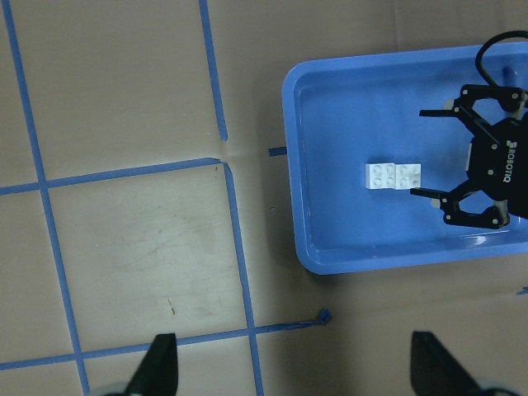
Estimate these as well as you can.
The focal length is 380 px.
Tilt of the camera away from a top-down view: 7°
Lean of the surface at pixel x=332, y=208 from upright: 89°
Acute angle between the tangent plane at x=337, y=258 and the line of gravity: 20°
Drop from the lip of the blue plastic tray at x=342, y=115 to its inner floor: 3.1 cm
